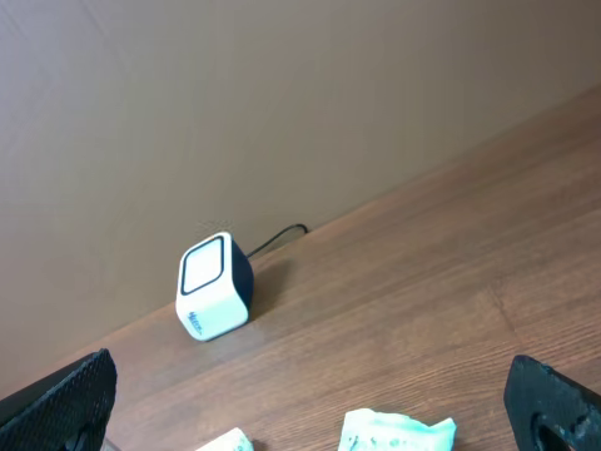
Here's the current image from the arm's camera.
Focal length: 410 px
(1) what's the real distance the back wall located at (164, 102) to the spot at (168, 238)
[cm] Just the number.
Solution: 21.9
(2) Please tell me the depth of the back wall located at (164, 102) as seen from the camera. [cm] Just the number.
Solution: 56.4
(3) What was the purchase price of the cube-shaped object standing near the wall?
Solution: The purchase price of the cube-shaped object cannot be determined from the photo.
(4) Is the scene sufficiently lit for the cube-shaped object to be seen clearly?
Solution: Yes, the scene is lit well enough for the cube-shaped object to be seen clearly.
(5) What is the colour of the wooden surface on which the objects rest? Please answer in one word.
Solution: Brown
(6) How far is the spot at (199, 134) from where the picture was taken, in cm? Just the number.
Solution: 58.4
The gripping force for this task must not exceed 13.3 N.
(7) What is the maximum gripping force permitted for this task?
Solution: The maximum gripping force permitted for this task is 13.3 N.
